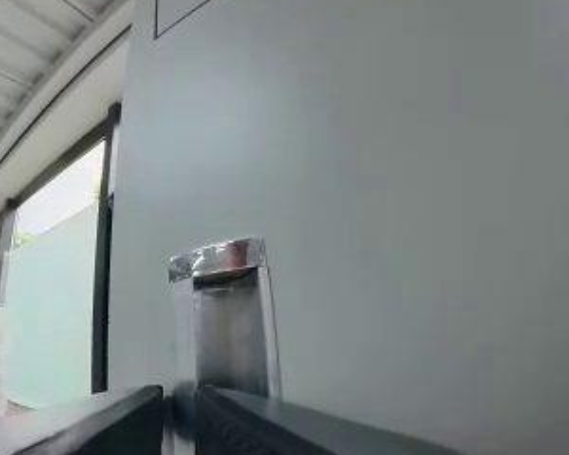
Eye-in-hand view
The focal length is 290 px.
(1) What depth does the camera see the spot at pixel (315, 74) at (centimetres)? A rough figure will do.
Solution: The camera is 13 centimetres from the spot at pixel (315, 74).
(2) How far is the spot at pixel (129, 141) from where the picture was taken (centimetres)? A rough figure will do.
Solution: Its depth is about 15 centimetres.
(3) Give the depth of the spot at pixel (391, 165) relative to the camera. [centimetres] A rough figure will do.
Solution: Roughly 9 centimetres.
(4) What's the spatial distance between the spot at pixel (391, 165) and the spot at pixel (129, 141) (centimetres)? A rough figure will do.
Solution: roughly 14 centimetres
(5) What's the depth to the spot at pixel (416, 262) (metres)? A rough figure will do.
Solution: Maybe 0.08 metres.
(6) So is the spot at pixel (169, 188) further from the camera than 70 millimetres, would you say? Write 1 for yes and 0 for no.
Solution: 1
